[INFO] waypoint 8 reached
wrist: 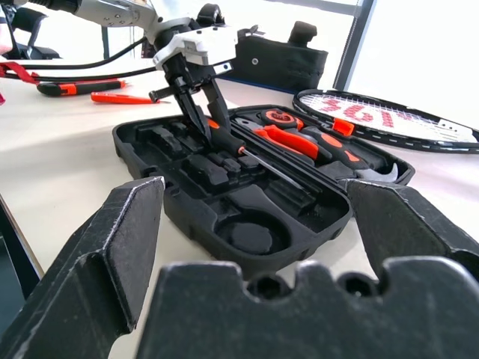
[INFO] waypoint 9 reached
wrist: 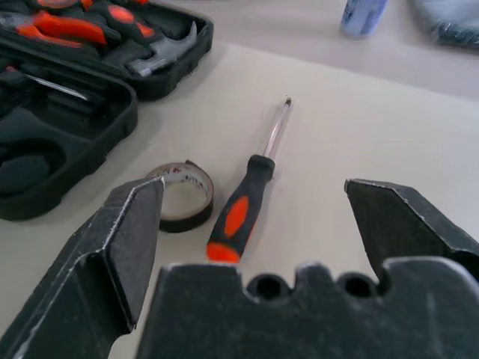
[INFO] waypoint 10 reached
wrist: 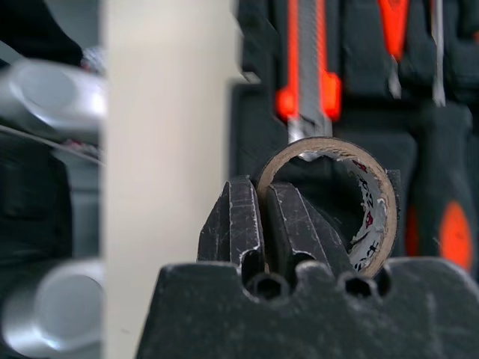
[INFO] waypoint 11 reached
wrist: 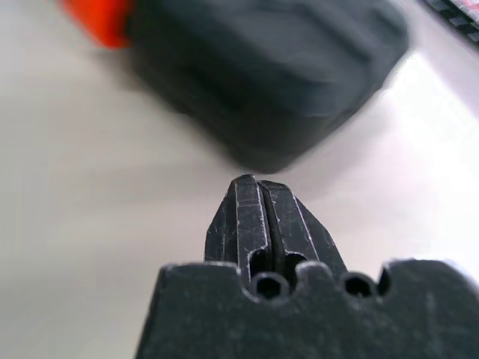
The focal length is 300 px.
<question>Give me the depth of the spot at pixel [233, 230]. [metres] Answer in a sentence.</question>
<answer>The distance from the camera to the spot at pixel [233, 230] is 0.071 m.</answer>
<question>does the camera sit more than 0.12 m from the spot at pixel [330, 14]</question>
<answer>yes</answer>
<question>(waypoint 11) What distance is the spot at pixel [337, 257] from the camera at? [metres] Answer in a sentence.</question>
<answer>The distance between the lens and the spot at pixel [337, 257] is 0.064 m.</answer>
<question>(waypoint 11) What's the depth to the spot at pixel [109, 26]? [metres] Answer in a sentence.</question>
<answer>By my estimate, the spot at pixel [109, 26] is 0.149 m from the camera.</answer>
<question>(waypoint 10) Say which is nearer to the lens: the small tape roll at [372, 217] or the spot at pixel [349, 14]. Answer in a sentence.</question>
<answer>In the comparison between the small tape roll at [372, 217] and the spot at pixel [349, 14], the closer to the camera is the small tape roll at [372, 217].</answer>
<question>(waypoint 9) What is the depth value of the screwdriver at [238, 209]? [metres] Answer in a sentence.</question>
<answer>The distance between the lens and the screwdriver at [238, 209] is 0.204 m.</answer>
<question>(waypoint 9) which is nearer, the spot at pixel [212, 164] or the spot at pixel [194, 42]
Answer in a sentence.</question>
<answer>The spot at pixel [212, 164] and the spot at pixel [194, 42] differ in depth, and the closer of them is the spot at pixel [212, 164].</answer>
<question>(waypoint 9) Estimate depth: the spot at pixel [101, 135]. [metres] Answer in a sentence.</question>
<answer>By my estimate, the spot at pixel [101, 135] is 0.224 m from the camera.</answer>
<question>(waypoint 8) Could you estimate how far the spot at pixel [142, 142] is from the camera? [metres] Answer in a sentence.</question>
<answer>By my estimate, the spot at pixel [142, 142] is 0.337 m from the camera.</answer>
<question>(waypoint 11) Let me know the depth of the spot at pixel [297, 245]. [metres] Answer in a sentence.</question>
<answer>In camera coordinates, the spot at pixel [297, 245] has a depth of 0.066 m.</answer>
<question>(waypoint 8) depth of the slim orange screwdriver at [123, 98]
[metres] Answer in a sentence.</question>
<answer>The slim orange screwdriver at [123, 98] sits 0.466 m from the camera.</answer>
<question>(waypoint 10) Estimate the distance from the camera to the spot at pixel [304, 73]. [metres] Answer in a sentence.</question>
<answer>By my estimate, the spot at pixel [304, 73] is 0.138 m from the camera.</answer>
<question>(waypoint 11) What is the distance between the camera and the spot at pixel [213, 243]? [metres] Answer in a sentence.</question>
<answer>The spot at pixel [213, 243] is at a depth of 0.071 m.</answer>
